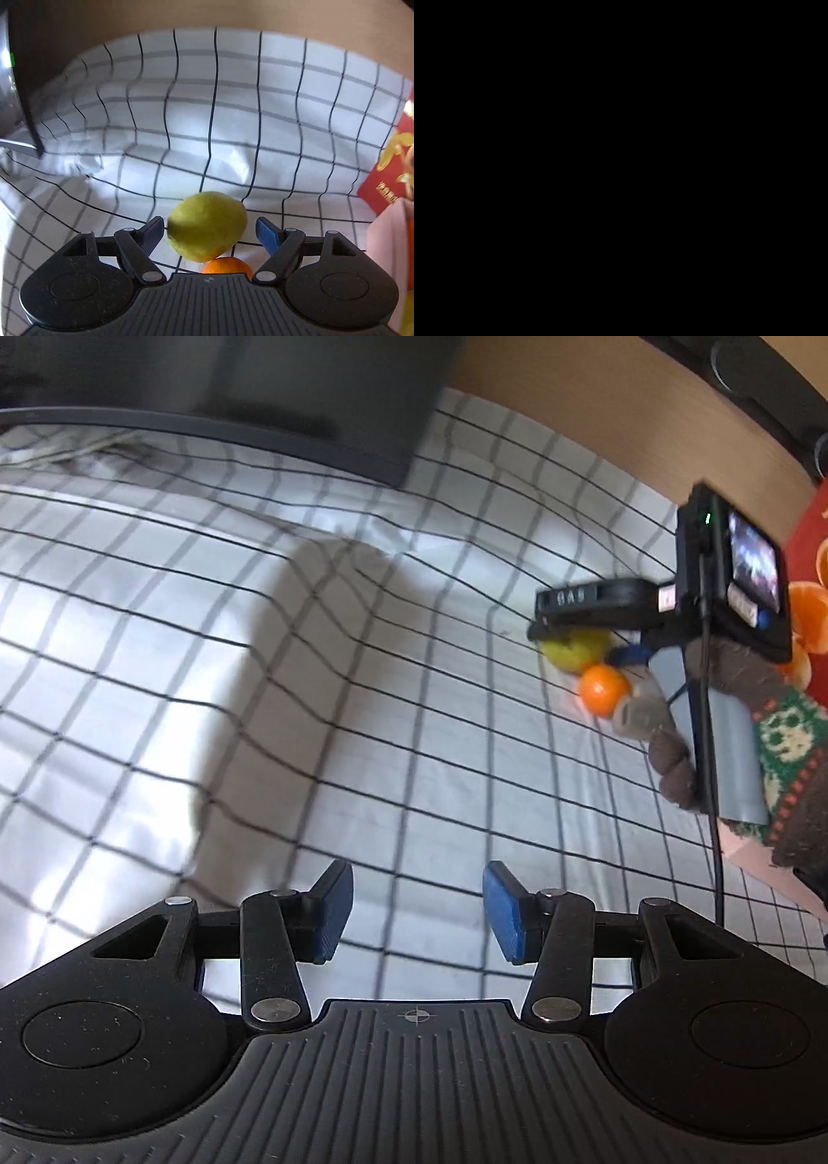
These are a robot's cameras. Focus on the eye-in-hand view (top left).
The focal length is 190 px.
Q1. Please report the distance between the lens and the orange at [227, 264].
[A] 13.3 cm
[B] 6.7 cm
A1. A

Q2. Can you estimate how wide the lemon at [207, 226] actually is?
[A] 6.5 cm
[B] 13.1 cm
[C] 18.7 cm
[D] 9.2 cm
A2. A

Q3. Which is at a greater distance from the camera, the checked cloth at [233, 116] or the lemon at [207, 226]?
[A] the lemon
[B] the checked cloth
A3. B

